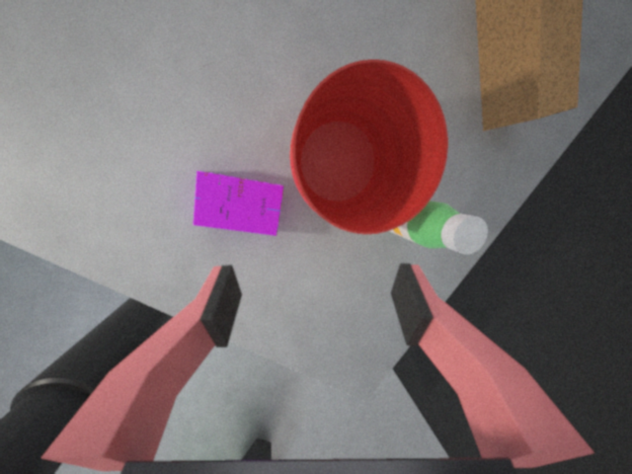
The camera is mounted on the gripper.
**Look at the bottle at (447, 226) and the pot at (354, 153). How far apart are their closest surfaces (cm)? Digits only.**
0.8

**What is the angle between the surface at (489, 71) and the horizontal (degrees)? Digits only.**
90

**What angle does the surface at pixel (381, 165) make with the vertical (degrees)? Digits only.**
22

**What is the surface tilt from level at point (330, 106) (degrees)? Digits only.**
76

